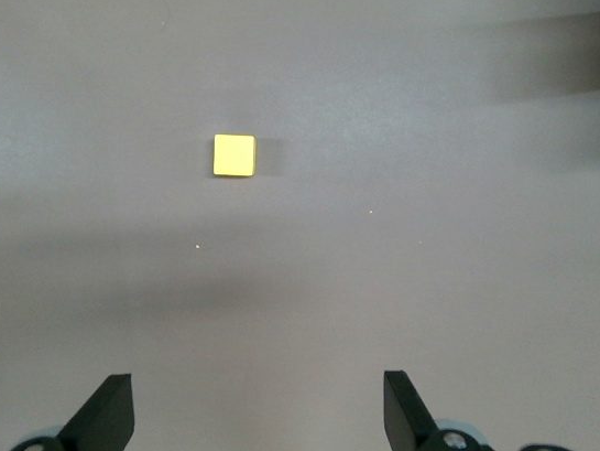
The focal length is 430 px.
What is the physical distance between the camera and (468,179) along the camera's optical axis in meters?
0.59

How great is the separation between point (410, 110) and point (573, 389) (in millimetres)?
476

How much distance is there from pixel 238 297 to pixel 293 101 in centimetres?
28.2

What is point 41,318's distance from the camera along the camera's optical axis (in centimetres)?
60.7

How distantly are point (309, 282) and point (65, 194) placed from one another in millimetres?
365

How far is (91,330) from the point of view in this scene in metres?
0.61

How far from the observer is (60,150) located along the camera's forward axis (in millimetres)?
575

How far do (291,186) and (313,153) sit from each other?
5.4cm

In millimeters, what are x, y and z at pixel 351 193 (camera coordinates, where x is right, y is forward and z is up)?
(71, 592, 44)

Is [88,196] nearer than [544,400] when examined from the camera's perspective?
Yes

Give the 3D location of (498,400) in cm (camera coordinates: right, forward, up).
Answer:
(29.4, 63.8, -26.0)

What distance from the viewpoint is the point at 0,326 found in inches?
23.92

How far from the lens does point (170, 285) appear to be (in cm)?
60.4

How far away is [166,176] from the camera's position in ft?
1.91

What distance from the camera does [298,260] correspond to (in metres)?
0.60

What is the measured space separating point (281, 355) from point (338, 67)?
0.41 metres

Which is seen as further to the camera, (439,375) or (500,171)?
(439,375)

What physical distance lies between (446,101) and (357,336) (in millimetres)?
349

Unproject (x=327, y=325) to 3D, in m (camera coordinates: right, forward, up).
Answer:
(0.039, 0.617, -0.145)

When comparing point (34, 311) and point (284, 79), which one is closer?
point (284, 79)

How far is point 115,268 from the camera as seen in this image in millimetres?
599
